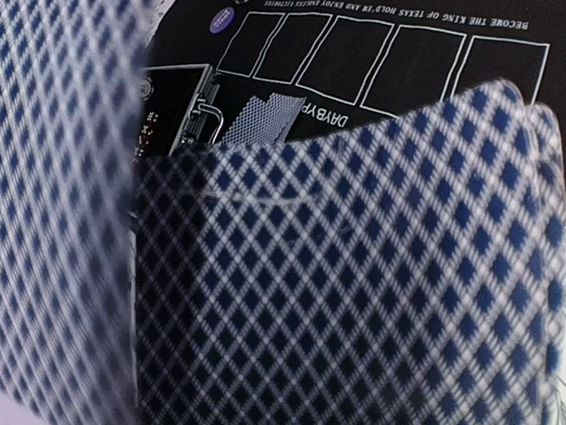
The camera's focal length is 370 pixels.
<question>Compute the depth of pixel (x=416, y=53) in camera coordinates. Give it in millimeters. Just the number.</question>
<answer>294</answer>
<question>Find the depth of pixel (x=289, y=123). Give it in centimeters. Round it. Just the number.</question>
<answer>34</answer>
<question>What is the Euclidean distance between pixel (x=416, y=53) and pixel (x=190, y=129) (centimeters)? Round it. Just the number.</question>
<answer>26</answer>
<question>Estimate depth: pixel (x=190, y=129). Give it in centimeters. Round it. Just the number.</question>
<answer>41</answer>
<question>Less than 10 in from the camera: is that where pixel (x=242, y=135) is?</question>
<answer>No</answer>
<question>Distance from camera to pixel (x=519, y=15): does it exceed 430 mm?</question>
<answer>No</answer>
